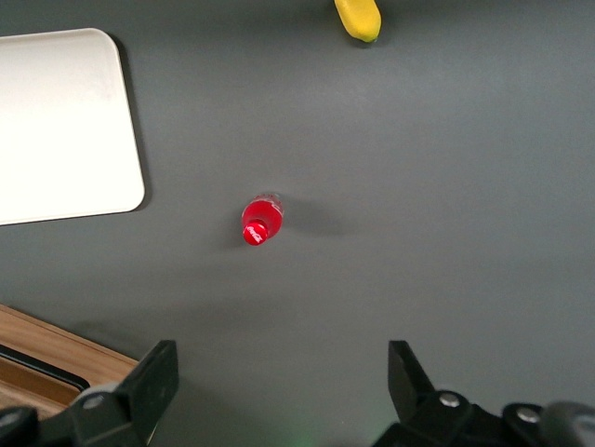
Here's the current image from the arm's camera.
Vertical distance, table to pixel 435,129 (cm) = 0
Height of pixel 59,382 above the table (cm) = 11
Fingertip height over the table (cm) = 44
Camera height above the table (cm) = 58
